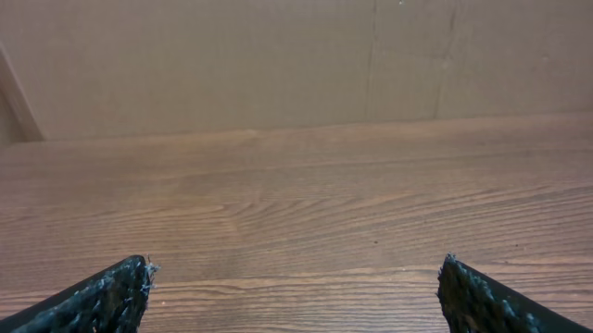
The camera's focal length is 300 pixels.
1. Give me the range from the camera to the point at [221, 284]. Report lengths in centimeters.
roughly 29.4 cm
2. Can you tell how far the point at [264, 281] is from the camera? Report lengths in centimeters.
roughly 29.5 cm
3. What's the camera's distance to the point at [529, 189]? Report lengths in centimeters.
roughly 40.4 cm
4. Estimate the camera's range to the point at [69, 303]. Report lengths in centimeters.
roughly 6.4 cm
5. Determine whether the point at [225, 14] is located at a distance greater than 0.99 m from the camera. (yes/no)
no
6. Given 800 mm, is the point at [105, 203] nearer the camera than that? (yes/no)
yes
